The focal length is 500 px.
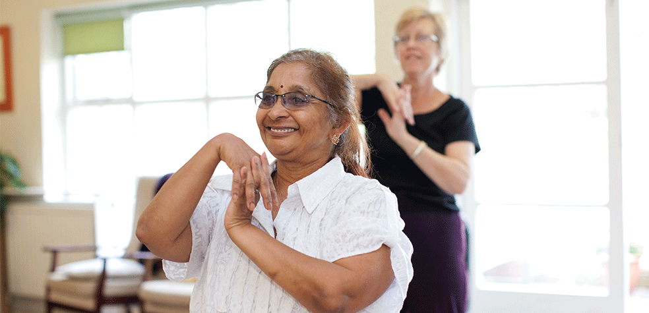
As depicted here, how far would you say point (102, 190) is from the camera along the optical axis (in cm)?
469

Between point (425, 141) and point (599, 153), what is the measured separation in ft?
5.92

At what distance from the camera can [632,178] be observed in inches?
122

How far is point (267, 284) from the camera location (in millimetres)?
1123

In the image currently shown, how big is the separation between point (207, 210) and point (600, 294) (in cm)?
280

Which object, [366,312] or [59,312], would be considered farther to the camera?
[59,312]

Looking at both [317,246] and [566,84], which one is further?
[566,84]

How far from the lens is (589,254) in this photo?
3.16 m

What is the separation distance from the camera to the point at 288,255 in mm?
992

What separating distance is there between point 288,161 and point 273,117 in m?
0.13

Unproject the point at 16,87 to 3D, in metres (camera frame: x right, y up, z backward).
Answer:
(-2.87, 0.64, -4.69)

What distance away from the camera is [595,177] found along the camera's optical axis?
314 cm

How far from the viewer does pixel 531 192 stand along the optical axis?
3.30m

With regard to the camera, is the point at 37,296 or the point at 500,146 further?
the point at 37,296

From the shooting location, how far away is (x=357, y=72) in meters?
3.79

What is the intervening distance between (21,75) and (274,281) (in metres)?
4.63

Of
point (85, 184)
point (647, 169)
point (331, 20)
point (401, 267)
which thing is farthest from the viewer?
point (85, 184)

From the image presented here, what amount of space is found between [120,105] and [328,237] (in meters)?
4.06

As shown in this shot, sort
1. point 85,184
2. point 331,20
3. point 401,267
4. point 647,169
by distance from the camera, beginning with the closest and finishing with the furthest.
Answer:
point 401,267, point 647,169, point 331,20, point 85,184

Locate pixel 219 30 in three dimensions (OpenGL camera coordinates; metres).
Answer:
(-0.88, 1.06, -4.24)

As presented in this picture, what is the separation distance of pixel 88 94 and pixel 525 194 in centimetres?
394

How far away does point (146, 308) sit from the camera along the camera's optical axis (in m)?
3.14

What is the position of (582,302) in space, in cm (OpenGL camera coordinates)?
(159, -90, -311)
